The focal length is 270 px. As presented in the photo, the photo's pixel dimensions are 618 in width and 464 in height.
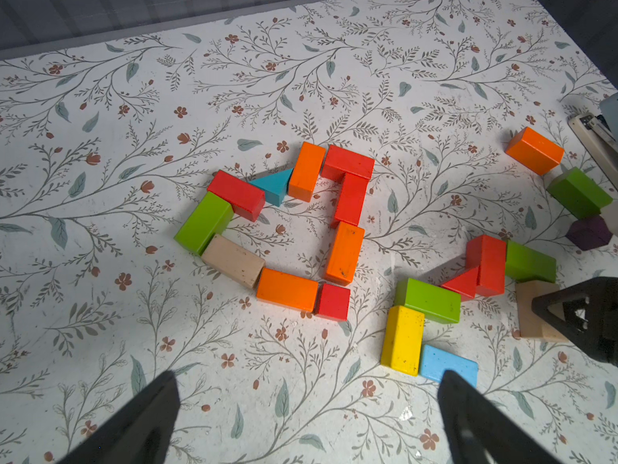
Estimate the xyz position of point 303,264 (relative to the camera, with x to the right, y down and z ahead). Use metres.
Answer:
(-0.007, 0.036, 0.308)

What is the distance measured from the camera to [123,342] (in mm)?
262

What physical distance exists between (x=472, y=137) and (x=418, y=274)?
225mm

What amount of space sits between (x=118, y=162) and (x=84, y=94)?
111mm

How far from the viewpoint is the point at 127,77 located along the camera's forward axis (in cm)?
36.2

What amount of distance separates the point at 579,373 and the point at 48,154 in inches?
26.05

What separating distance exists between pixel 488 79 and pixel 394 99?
0.18 meters

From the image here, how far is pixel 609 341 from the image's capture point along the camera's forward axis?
0.787ft

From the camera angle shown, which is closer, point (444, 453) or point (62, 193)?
point (444, 453)

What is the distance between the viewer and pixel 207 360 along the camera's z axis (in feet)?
0.87

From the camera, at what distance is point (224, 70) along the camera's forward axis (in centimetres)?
38.5

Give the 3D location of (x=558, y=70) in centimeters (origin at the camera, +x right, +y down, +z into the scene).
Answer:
(44.0, -26.6, 47.2)

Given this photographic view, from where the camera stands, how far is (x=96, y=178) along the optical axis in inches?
12.26

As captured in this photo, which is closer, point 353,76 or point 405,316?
point 405,316

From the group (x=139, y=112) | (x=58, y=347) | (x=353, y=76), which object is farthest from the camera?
(x=353, y=76)

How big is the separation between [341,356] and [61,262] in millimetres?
309

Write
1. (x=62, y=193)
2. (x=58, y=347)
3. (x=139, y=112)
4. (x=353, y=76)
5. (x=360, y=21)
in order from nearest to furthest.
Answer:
1. (x=58, y=347)
2. (x=62, y=193)
3. (x=139, y=112)
4. (x=353, y=76)
5. (x=360, y=21)

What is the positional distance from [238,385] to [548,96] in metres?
0.61

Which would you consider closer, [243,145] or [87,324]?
[87,324]

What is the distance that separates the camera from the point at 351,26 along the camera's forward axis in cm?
44.7

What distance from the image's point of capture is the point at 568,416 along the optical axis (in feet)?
0.95

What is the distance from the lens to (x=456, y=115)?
410 mm

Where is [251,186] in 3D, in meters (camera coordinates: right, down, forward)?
(-0.065, -0.048, 0.300)
